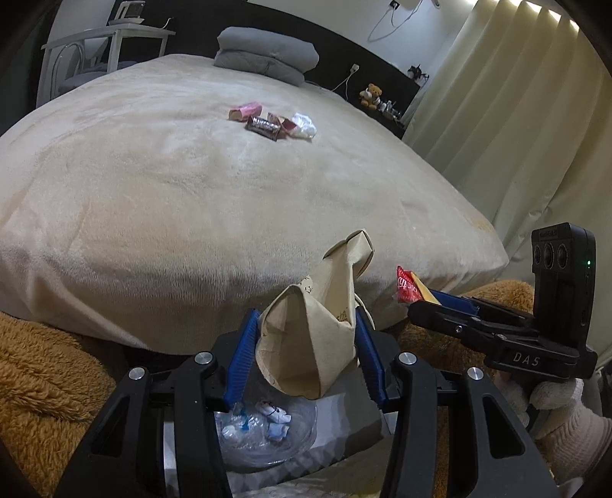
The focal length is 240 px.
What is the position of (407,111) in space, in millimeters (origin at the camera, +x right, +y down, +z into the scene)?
(1049, -1518, 2000)

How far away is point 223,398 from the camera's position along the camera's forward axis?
61 mm

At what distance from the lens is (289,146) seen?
346 mm

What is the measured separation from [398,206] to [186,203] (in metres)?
0.326

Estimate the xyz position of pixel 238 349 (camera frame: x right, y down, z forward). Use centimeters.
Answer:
(-2.7, 3.6, 8.3)

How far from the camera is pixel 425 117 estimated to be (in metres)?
1.680

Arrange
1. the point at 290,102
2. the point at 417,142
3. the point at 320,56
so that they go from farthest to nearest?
1. the point at 417,142
2. the point at 320,56
3. the point at 290,102

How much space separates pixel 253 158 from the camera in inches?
10.87

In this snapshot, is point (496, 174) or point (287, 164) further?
point (496, 174)

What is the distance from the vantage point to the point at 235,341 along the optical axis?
0.287 feet

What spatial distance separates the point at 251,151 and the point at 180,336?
0.243 m

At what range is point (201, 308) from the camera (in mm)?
201

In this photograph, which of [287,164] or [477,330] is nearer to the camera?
[477,330]

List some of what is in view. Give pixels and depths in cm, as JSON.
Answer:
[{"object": "snack packet", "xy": [407, 287], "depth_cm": 16.9}, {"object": "white wad", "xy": [304, 126], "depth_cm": 39.4}, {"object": "cream bed", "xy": [191, 184], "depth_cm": 21.2}, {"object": "crumpled beige paper bag", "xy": [318, 326], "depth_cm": 9.3}, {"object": "teddy bear", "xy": [370, 96], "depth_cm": 178.1}]

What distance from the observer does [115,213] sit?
0.503 feet

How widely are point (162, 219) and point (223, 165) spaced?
105 millimetres

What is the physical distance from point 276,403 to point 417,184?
65.0 centimetres

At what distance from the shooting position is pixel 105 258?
139 mm
